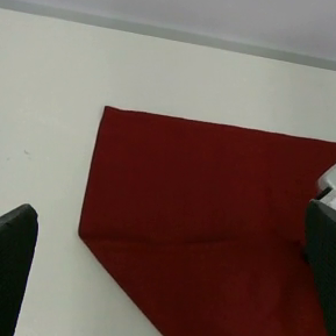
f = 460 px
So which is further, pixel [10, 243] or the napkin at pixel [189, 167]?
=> napkin at pixel [189, 167]
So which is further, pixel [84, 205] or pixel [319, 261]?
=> pixel [84, 205]
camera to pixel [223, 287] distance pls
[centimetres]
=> 54.9
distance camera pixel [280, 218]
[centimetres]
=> 60.8
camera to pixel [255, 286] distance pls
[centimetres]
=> 55.9
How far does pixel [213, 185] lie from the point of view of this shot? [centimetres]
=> 60.6
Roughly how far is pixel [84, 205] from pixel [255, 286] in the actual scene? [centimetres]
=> 23.0
